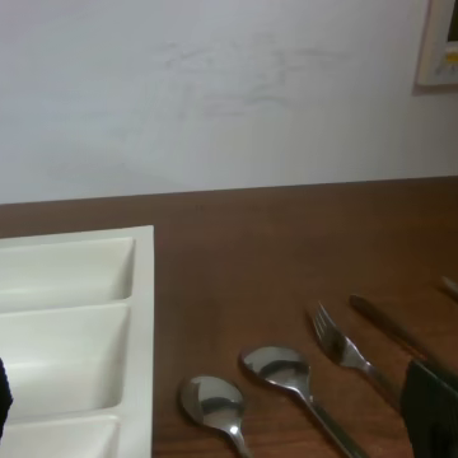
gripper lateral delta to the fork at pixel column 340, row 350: Right 11.0 cm
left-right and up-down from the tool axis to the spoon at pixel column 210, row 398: Right 0.7 cm / down 16.2 cm
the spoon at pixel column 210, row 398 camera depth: 29.4 cm
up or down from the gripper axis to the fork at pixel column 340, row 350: Down
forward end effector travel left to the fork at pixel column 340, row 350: 18.6 cm
